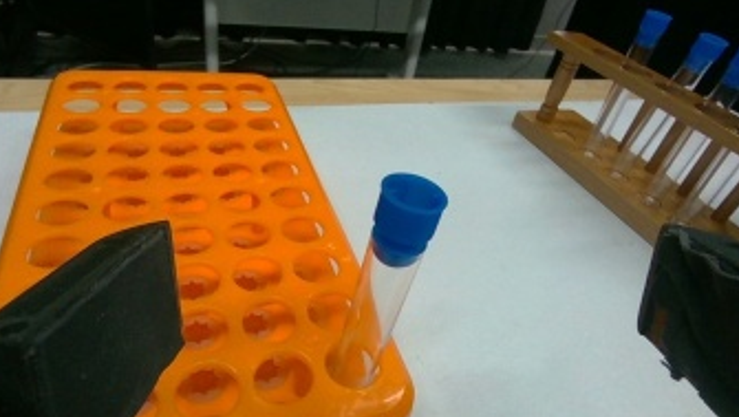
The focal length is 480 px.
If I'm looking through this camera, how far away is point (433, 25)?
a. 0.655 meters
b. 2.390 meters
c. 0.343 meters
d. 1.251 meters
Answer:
b
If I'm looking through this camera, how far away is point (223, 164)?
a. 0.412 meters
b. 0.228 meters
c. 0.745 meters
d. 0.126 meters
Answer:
b
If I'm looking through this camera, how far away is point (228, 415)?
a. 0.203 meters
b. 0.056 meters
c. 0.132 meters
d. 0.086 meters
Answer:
c
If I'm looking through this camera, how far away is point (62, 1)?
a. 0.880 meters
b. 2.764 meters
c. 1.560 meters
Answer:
c
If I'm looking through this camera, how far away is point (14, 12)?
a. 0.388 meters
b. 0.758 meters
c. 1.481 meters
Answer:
c
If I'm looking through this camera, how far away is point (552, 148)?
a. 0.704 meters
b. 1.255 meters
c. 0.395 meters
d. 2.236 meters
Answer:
c
